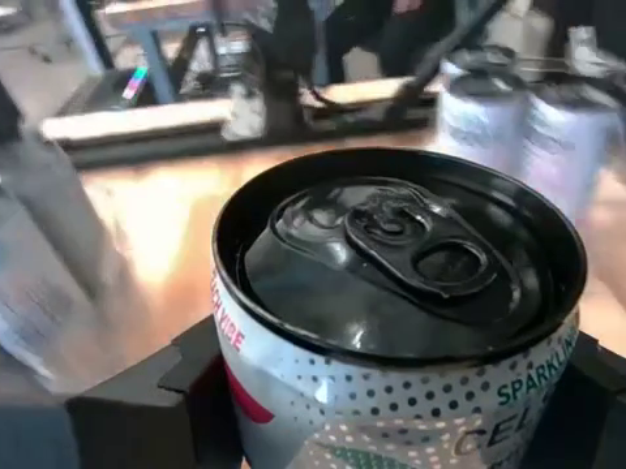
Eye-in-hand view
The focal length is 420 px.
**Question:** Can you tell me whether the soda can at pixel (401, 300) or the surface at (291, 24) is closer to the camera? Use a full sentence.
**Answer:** Looking at the soda can at pixel (401, 300) and the surface at (291, 24), the camera sits closer to the soda can at pixel (401, 300).

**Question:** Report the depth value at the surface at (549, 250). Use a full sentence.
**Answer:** Seen from the camera, the surface at (549, 250) lies at a depth of 7.5 centimeters.

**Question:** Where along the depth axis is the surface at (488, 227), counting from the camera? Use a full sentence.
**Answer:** The surface at (488, 227) has a depth from the camera of 8.3 centimeters.

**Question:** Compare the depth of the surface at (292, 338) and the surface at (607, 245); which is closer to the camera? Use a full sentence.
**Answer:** Between the surface at (292, 338) and the surface at (607, 245), the one closer to the camera is the surface at (292, 338).

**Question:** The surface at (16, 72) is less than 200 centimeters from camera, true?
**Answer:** No

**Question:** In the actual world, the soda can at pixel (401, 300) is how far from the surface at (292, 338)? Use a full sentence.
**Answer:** Taking depth into account, the soda can at pixel (401, 300) and the surface at (292, 338) are 1.8 centimeters apart.

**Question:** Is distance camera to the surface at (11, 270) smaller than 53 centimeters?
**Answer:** Yes

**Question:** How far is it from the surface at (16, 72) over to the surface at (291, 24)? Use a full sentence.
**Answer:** The direct distance between the surface at (16, 72) and the surface at (291, 24) works out to 425.2 centimeters.

